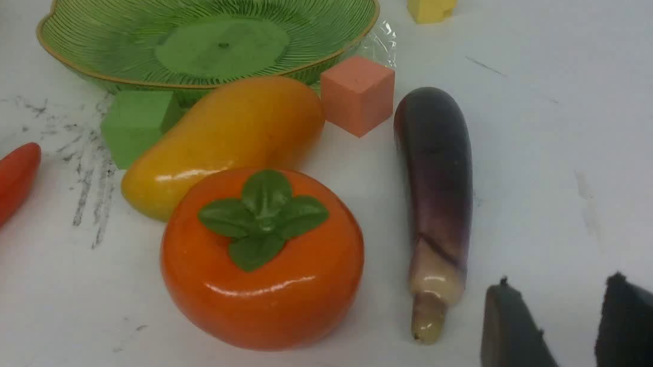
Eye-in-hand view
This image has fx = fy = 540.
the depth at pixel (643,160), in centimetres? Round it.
34
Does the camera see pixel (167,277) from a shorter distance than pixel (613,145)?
Yep.
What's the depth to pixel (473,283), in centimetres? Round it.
27
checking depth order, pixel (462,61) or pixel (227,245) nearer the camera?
pixel (227,245)
